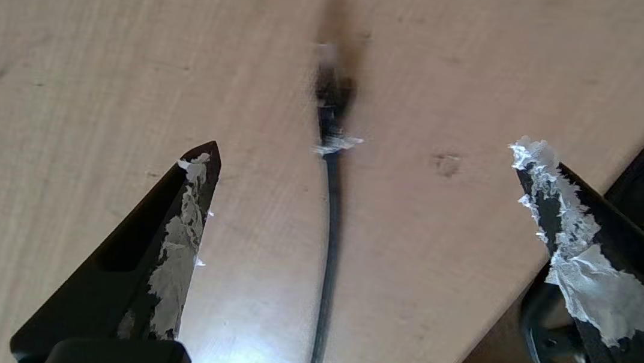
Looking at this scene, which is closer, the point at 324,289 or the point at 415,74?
the point at 415,74

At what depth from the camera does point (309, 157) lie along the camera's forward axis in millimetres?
169

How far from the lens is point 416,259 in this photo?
186 millimetres

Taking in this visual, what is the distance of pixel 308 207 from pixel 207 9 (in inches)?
3.60

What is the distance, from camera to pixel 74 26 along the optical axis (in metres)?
0.15

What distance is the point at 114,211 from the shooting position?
7.27 inches

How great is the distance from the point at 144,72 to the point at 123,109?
0.063 ft

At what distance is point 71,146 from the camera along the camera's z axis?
17.4 centimetres

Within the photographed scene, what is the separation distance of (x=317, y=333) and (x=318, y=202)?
0.252 ft

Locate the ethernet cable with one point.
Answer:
(331, 193)

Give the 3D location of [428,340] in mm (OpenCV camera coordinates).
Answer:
(57, 84, 206)

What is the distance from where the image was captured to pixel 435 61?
0.15 m

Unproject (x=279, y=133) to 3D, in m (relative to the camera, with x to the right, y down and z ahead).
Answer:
(-0.018, -0.020, 0.167)

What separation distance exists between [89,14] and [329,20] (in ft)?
0.31

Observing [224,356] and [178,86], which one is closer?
[178,86]

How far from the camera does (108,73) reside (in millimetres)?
161

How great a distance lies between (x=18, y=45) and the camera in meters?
0.16
